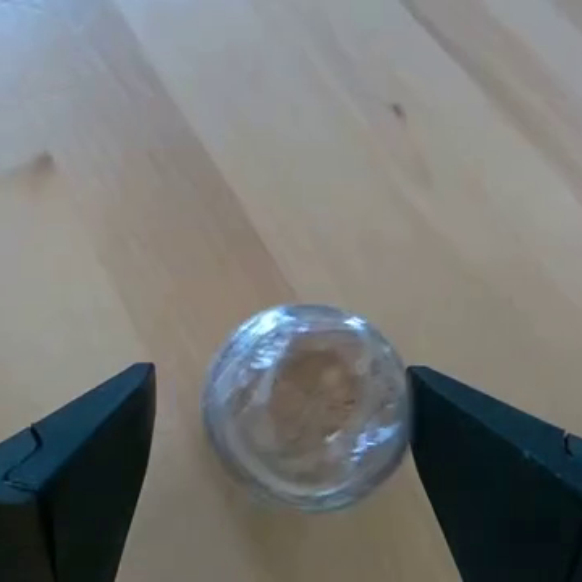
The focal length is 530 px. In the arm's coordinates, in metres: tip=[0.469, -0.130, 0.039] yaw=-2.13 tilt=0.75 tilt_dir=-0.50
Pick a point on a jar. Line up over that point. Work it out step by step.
Jar: pixel (306, 403)
Spot straight below the gripper: (277, 387)
Error right in the picture ~ 0.004 m
Error up in the picture ~ -0.007 m
Picture right, in the arm's axes = (cos(yaw), sin(yaw)) = (cos(-2.13), sin(-2.13)) = (-0.531, -0.848)
Picture up, in the arm's axes = (-sin(yaw), cos(yaw)) = (0.848, -0.531)
Move = error right * picture right + error up * picture up = 0.004 * (-0.531, -0.848) + (-0.007) * (0.848, -0.531) = (-0.008, 0.000) m
Target = tip + move = (0.469, -0.130) + (-0.008, 0.000) = (0.461, -0.130) m
Distance to move = sqrt((-0.008)**2 + 0.000**2) = 0.008 m
Lined up already (within 0.02 m)? 0.008 < 0.02, so yes
